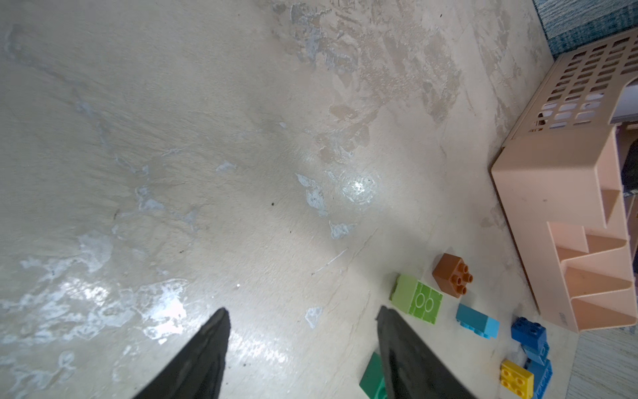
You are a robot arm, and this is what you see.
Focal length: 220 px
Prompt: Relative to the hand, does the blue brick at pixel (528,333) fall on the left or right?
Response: right

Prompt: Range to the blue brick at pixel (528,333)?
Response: ~34 centimetres

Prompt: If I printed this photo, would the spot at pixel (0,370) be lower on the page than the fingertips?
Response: yes

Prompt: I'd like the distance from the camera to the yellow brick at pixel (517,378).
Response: ~32 centimetres

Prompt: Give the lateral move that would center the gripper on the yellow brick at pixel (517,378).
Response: 30 centimetres to the right

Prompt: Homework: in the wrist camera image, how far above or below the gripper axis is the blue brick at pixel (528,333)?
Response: 24 centimetres down

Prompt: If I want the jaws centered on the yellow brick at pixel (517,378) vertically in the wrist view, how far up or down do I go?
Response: 28 centimetres down

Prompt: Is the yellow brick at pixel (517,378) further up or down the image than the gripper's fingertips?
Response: down

